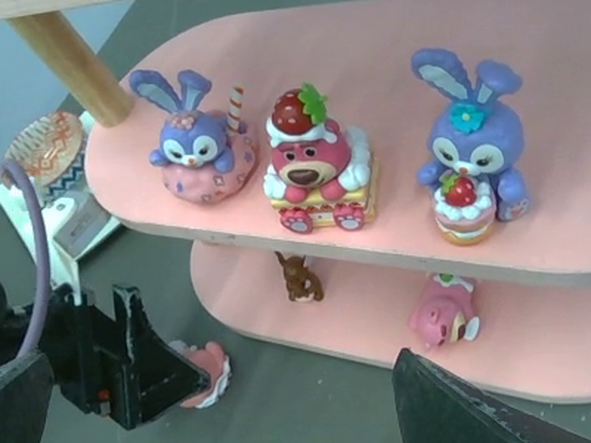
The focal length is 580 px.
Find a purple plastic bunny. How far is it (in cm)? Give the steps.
Pixel: (477, 138)
Edge pixels: (429, 136), (523, 132)
Span in the image = √((523 - 429)² + (136 - 132)²) = 94 px
Physical span ≈ 3.6 cm
Distance from the camera = focal length × physical span / span in the image = 580 × 3.6 / 94 = 22.2 cm
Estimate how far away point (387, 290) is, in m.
0.445
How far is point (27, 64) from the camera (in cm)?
81.6
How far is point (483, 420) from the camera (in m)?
0.099
